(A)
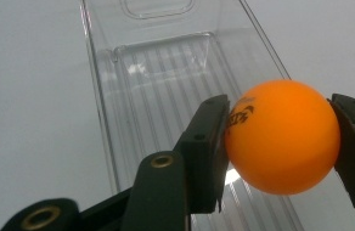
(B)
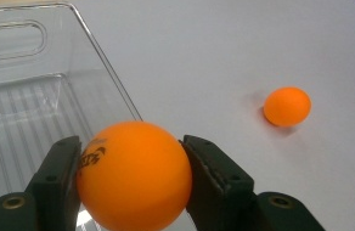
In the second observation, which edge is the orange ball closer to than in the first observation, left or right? Left
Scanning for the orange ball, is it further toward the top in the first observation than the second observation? Yes
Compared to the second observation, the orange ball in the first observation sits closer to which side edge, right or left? Right
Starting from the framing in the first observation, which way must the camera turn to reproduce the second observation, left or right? Right
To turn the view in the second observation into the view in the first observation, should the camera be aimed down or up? Down
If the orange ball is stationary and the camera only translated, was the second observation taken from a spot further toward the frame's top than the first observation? Yes
